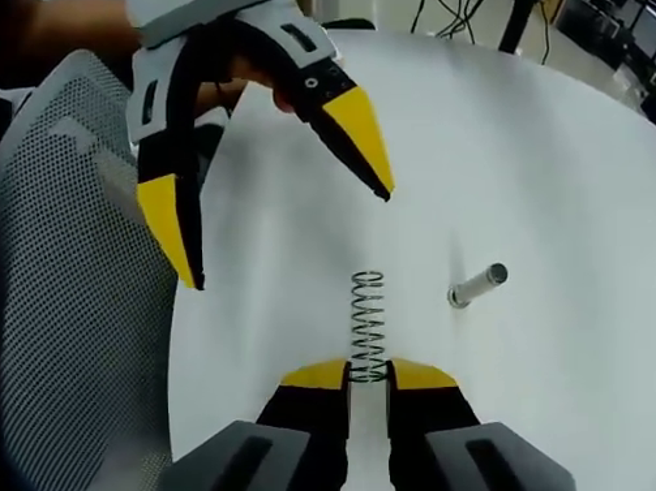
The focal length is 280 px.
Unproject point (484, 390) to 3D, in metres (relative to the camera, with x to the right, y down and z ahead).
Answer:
(0.102, 0.099, 0.145)

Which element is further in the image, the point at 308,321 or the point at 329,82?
the point at 308,321

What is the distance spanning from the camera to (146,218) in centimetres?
10.0

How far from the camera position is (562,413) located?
0.407ft

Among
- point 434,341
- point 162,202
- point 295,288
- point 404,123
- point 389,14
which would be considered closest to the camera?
point 162,202

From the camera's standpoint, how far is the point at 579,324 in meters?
0.150

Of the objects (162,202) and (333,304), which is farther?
(333,304)

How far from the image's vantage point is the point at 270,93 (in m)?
0.270

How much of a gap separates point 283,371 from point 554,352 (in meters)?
0.200

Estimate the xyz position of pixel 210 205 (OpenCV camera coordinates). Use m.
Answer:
(-0.099, -0.033, 0.217)

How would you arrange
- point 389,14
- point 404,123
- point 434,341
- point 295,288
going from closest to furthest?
point 434,341 → point 295,288 → point 404,123 → point 389,14

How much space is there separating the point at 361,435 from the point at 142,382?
0.596 feet

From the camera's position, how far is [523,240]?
183 mm

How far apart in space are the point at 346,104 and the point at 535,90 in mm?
363

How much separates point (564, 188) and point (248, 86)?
36.9 centimetres

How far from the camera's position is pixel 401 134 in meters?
0.232

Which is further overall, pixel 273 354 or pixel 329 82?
pixel 273 354

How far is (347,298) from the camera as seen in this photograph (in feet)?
0.587

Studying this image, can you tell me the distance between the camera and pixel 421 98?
9.98 inches

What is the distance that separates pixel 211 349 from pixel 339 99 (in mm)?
172

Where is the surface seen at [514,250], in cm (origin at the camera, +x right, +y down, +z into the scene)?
(14.5, 0.5, 18.1)

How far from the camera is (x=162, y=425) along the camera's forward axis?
0.570 feet

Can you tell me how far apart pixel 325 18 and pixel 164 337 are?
102.30 inches
